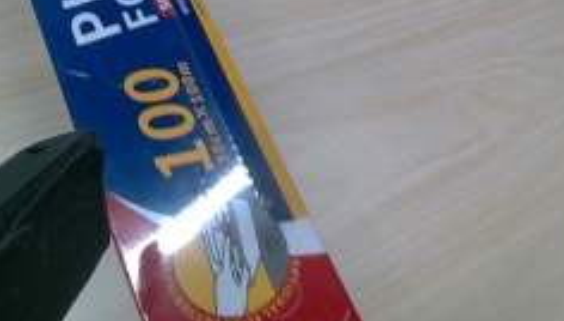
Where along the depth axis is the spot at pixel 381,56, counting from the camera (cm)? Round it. ~24 cm.
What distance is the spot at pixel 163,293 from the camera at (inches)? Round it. ~5 in.
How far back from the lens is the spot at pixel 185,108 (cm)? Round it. ~15 cm.
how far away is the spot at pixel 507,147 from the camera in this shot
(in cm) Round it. ~23 cm.
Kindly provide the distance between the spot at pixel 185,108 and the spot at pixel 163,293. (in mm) ~50 mm.
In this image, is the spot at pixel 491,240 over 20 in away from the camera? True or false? False.
